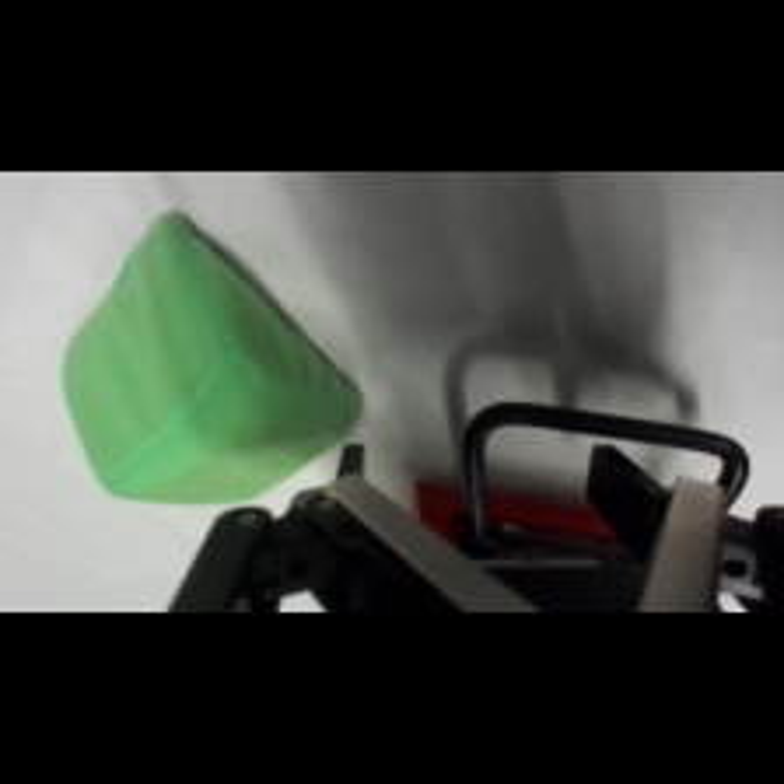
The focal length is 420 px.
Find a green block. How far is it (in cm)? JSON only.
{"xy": [187, 386], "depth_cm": 12.7}
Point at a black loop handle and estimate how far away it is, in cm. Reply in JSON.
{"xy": [736, 470], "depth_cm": 14.2}
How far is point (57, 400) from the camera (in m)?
0.18
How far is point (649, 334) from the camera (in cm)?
15.9
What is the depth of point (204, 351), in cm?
12.5
